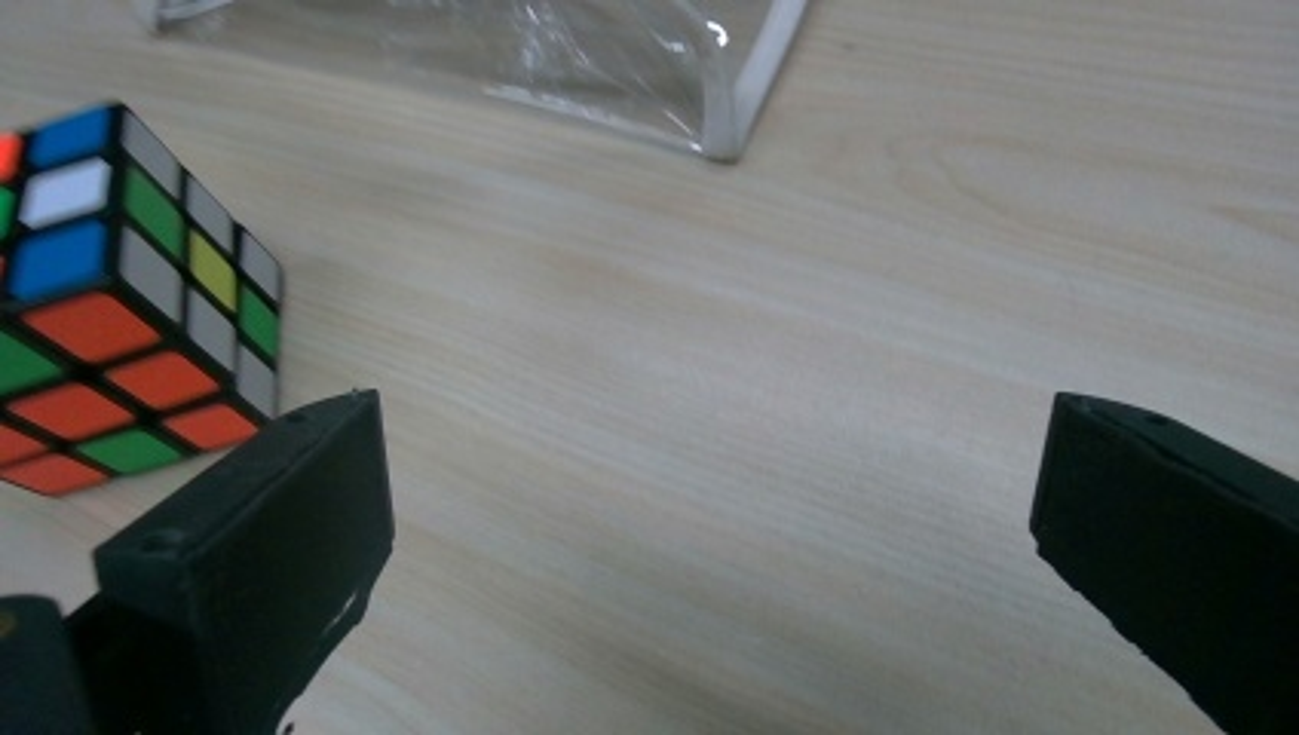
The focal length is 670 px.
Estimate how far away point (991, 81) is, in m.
0.203
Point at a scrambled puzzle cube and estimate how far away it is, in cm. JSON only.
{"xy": [142, 283], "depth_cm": 12.4}
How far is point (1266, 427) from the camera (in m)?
0.139
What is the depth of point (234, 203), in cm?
20.9
